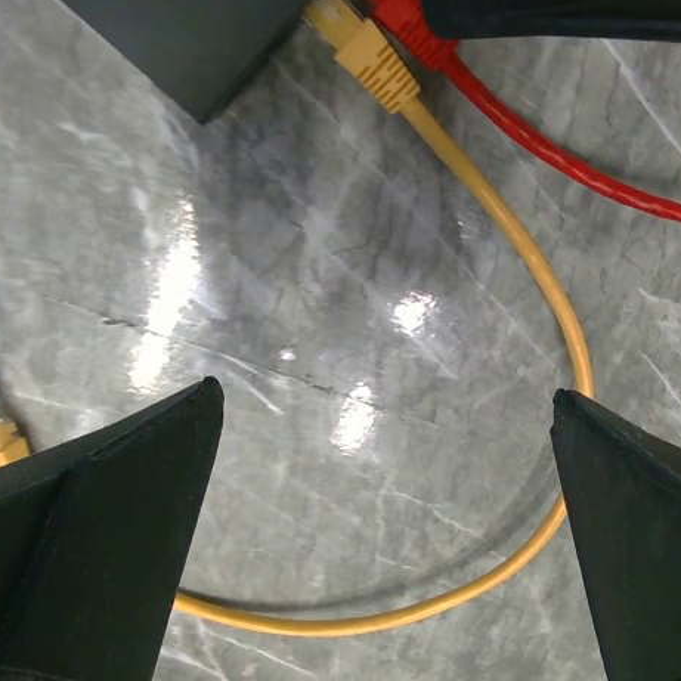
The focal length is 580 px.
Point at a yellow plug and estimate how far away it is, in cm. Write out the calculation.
Location: (367, 53)
Edges: (343, 66), (383, 34)
Span in pixels = √((383 − 343)² + (66 − 34)²) = 51 px
Real span ≈ 1.3 cm
Distance from the camera = focal length × real span ÷ span in pixels = 580 × 1.3 ÷ 51 = 14.8 cm
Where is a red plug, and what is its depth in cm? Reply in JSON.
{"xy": [405, 22], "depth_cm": 14.7}
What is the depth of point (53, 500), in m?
0.08
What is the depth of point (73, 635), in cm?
8.6
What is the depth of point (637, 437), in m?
0.11
